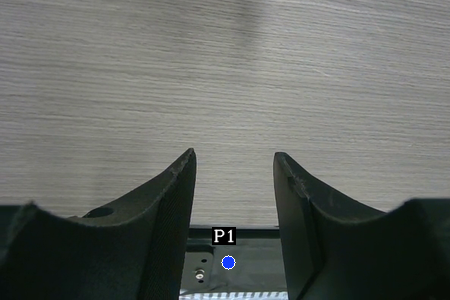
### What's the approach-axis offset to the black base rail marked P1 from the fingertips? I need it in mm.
9mm

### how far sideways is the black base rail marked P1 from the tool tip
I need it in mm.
14mm to the left

